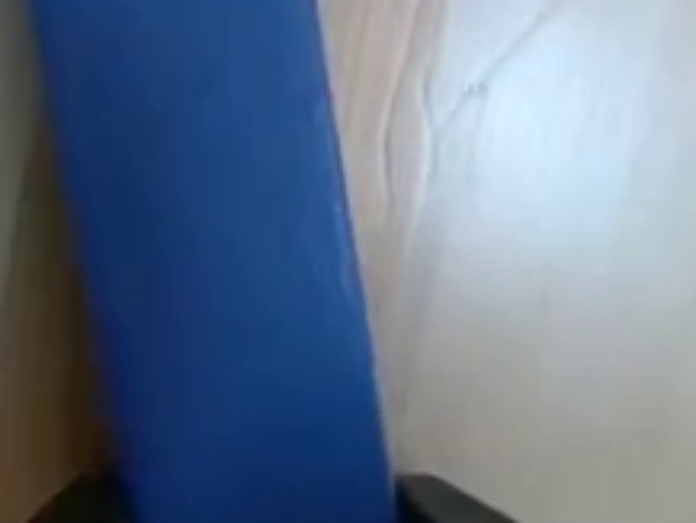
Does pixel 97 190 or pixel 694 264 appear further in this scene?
pixel 694 264

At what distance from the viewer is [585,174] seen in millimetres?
111

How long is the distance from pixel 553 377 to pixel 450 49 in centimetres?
3.5

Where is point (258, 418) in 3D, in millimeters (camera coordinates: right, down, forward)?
(-8, 14, 93)

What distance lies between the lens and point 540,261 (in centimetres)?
11.1

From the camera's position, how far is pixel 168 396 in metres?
0.091

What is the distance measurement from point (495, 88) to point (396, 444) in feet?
0.123

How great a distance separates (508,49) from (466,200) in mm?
15

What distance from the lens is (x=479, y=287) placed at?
4.33 inches

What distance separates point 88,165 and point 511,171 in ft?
0.144

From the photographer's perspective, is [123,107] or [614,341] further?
[614,341]

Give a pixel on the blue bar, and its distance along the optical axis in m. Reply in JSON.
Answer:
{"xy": [200, 232], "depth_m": 0.091}

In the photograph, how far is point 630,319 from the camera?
4.45 inches

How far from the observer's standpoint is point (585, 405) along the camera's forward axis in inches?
4.44

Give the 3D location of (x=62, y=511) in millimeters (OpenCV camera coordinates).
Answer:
(-25, 22, 89)

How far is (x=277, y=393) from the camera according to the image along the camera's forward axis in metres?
0.093

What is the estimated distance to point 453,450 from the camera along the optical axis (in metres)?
0.111
